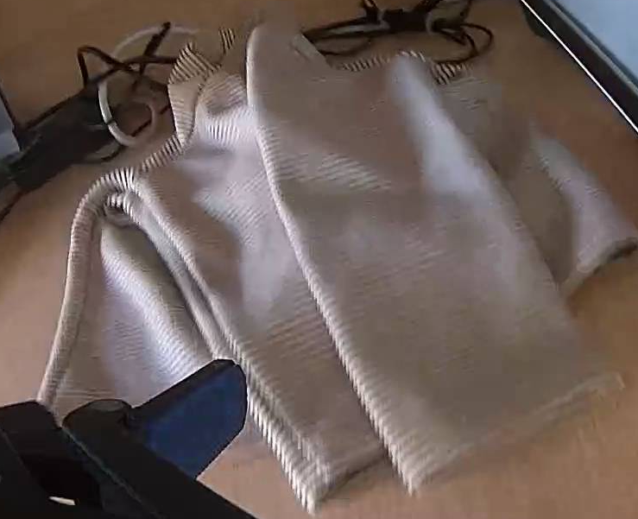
does point (375, 401) sit further than 50cm away from the lens
no
Checking: how far is point (319, 270) from my camera right now (centimeters)?
27.2cm from the camera.
how far between point (375, 401) and point (378, 493)
Use centimeters.
About 3.5cm apart.
which one is more distant point (183, 117) or point (160, 495)
Looks like point (183, 117).
Measure how far point (319, 270) and point (160, 495) are from each other. Use centimeters.
20.2cm or so.
For this image, is point (371, 306) less than 60cm away from the camera?
yes
Point (378, 493) is how far from the camera (centimeters)?
Its depth is about 22.4cm.
